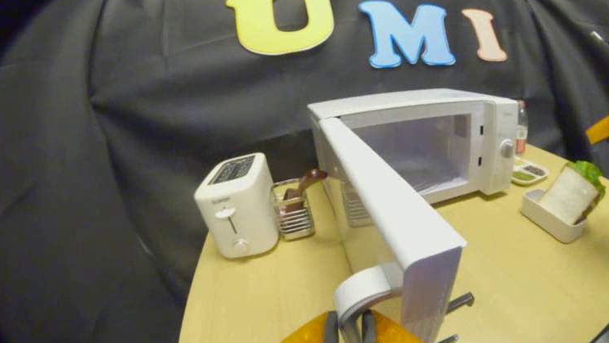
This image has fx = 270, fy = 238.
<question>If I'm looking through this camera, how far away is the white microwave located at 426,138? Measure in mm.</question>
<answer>656 millimetres.</answer>
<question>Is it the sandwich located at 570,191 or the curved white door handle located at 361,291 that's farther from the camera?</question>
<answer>The sandwich.</answer>
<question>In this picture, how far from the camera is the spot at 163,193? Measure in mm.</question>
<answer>803 millimetres.</answer>
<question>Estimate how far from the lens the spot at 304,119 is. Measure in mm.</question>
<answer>804 millimetres.</answer>
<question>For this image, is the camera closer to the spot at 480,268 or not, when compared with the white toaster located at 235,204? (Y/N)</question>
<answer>Y.</answer>
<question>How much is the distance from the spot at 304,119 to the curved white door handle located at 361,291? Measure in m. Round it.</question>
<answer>0.73 metres.</answer>
